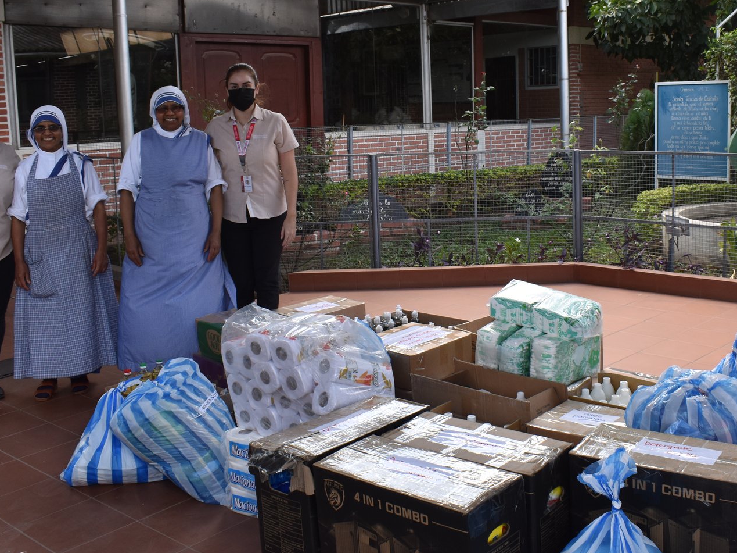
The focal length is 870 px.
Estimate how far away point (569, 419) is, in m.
3.225
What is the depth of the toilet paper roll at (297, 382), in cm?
333.6
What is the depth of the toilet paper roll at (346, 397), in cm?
334.2
